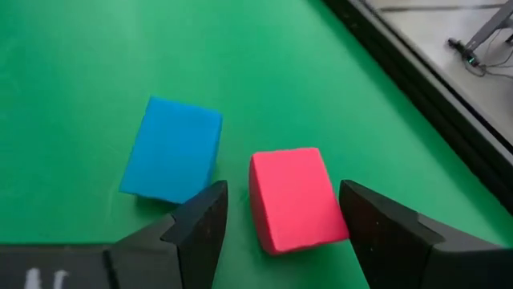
Question: If this image loads line by line from the bottom up, which of the red block at (x=296, y=199) or the blue block at (x=173, y=150) appears on screen first?
Answer: the red block

Question: Were the photo printed and hung upside down on a wall, which of the red block at (x=296, y=199) or the blue block at (x=173, y=150) would be seen nearer the floor?
Answer: the blue block

Question: If the blue block at (x=173, y=150) were slid straight up to the top edge of the photo, would it still be in the right half?
Answer: no

Question: Someone meant to say 'the left one' of the blue block at (x=173, y=150) and the red block at (x=296, y=199), as the camera sees them, but said 'the right one' by mistake. Which did they intend, the blue block at (x=173, y=150) or the red block at (x=296, y=199)?
Answer: the blue block

